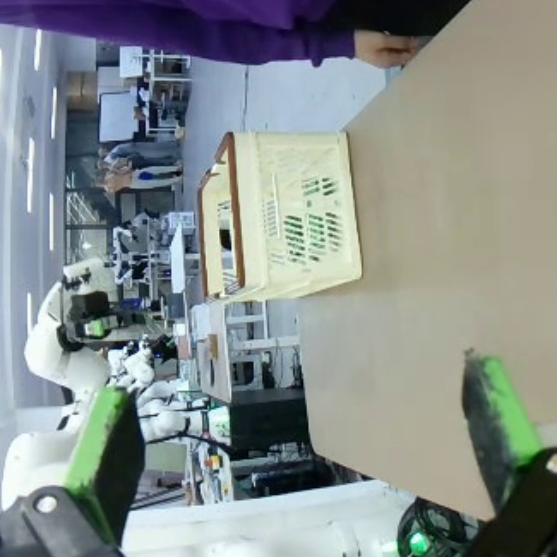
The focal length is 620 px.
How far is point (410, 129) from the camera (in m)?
0.766
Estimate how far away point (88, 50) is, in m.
4.866
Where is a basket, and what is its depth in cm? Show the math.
Location: (280, 191)
Edges: (275, 134), (282, 296)
Apparent size = √((282 − 275)² + (296 − 134)²) = 162 px
Actual size ≈ 23.1 cm
Distance from the camera = focal length × actual size ÷ apparent size = 620 × 23.1 ÷ 162 = 88.4 cm
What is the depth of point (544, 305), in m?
0.530
